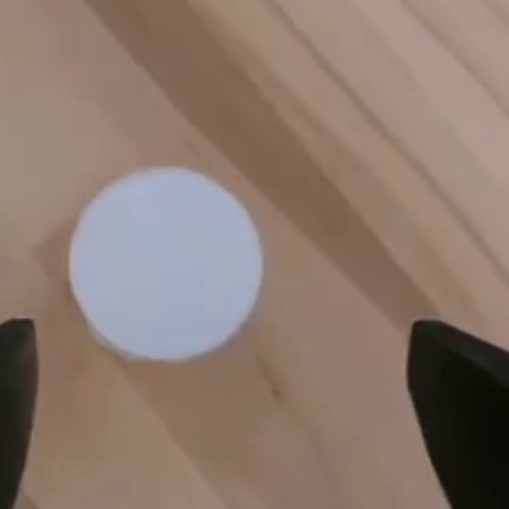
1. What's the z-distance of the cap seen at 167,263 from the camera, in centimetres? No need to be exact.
17 cm.
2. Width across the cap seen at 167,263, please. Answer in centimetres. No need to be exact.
5 cm.
